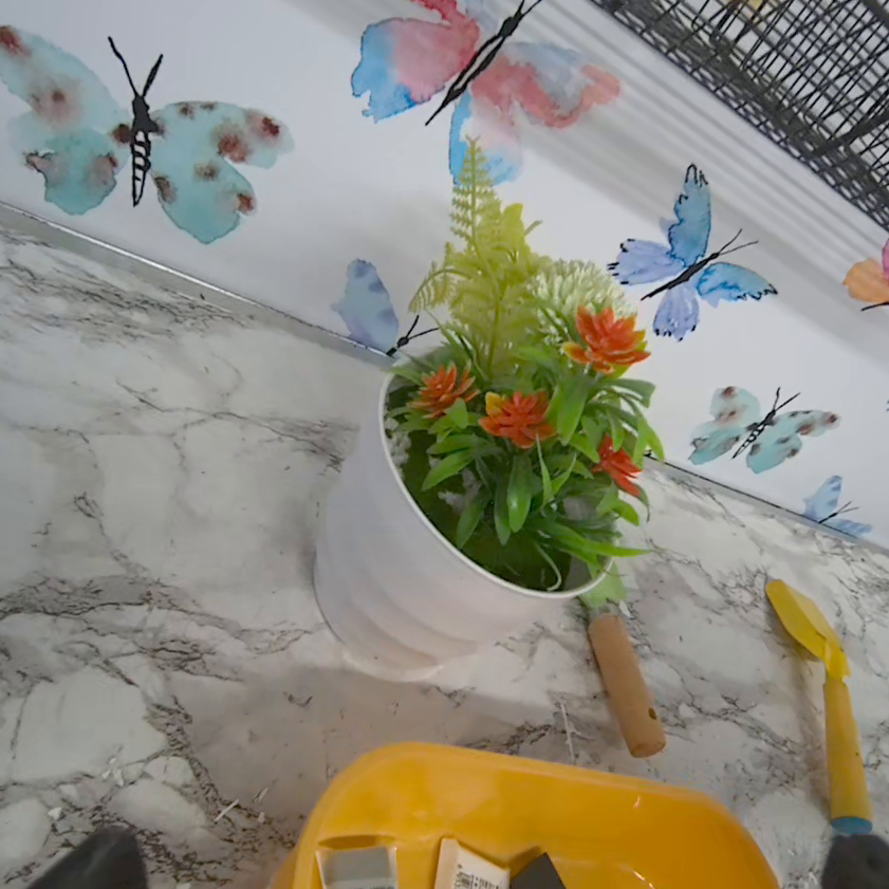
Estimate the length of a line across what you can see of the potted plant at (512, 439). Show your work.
Real size ≈ 12.0 cm
Edges: (383, 388), (641, 490)
Apparent size = √((641 − 383)² + (490 − 388)²) = 277 px
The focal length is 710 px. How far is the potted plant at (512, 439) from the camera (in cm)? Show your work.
Distance = focal length × real size / apparent size = 710 × 12.0 / 277 = 30.8 cm
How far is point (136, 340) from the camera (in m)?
0.399
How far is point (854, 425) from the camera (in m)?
0.690
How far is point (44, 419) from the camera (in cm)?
34.1
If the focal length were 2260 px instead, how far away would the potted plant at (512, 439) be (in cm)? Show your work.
Distance = focal length × real size / apparent size = 2260 × 12.0 / 277 = 97.9 cm
